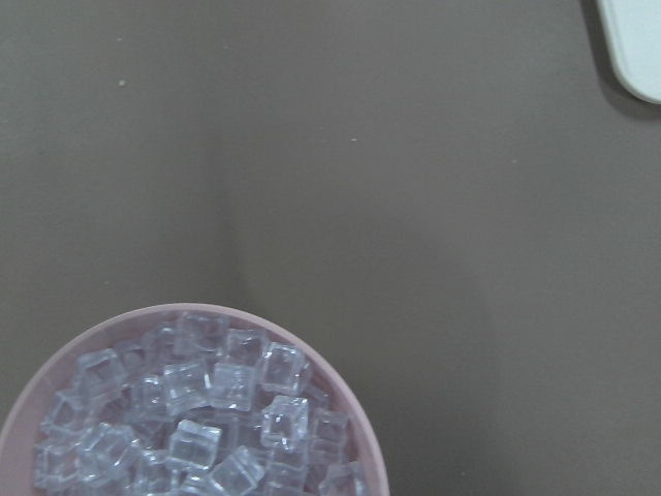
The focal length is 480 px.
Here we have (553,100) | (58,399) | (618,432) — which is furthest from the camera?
(553,100)

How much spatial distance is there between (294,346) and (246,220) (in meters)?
0.124

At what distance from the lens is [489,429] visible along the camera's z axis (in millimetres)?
322

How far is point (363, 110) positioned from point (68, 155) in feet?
0.715

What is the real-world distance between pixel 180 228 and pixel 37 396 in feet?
0.461

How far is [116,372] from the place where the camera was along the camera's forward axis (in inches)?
10.21

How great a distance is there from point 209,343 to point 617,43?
1.131ft

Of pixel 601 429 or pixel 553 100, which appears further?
pixel 553 100

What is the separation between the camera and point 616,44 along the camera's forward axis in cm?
34.1

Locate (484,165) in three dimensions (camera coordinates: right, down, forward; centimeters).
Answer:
(10.9, -6.0, 34.0)

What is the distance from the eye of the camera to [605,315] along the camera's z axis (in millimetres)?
326

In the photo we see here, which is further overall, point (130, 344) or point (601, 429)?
point (601, 429)

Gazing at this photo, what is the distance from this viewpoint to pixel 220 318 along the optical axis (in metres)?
0.250

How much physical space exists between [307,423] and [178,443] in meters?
0.073

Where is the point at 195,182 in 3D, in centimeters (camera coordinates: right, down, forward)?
(-9.8, -4.9, 34.6)

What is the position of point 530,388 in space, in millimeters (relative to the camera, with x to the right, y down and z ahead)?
(134, 92, 324)

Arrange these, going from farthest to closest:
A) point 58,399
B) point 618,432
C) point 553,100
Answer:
point 553,100, point 618,432, point 58,399

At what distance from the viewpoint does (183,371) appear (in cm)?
26.5

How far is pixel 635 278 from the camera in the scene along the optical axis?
32.8 cm

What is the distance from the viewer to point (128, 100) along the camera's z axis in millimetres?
354

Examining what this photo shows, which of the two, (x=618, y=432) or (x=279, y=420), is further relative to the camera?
(x=618, y=432)

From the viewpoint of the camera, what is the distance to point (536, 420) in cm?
32.1
